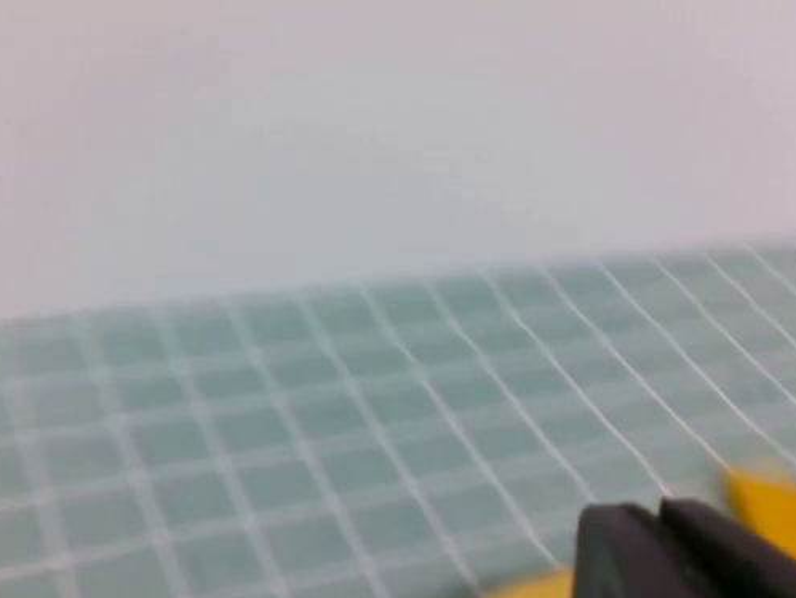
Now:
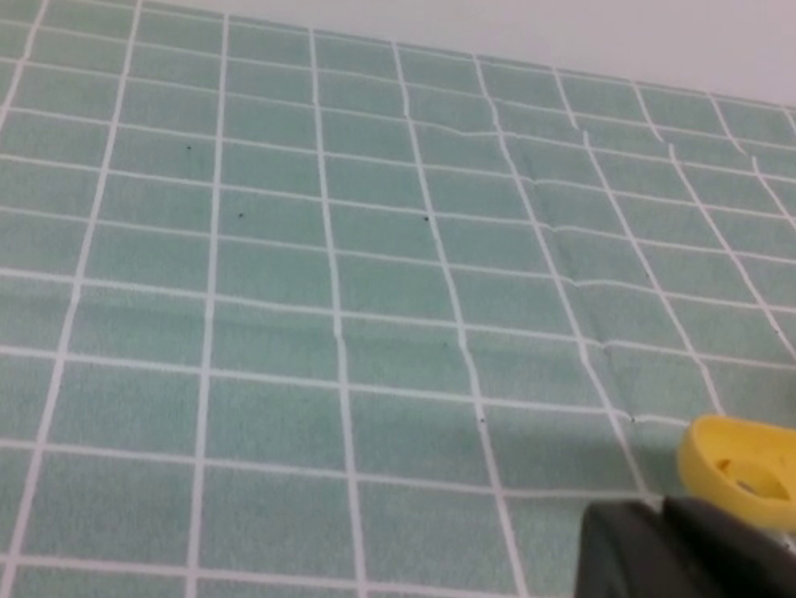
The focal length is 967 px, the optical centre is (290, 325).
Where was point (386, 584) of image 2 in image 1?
out of view
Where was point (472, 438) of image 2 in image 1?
out of view
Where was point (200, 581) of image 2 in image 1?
out of view
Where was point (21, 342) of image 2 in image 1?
out of view
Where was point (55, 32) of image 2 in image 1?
out of view
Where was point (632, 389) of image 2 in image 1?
out of view
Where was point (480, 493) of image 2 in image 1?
out of view
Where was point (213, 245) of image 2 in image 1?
out of view
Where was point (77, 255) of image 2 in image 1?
out of view
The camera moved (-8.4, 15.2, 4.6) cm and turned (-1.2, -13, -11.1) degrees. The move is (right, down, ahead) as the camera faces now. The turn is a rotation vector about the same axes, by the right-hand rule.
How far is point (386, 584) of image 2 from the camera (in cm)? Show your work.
Same point in image 1: out of view, so can't triangulate
Estimated depth ≈ 27.9 cm
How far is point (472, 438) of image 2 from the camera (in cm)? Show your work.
Same point in image 1: out of view, so can't triangulate
Estimated depth ≈ 33.2 cm
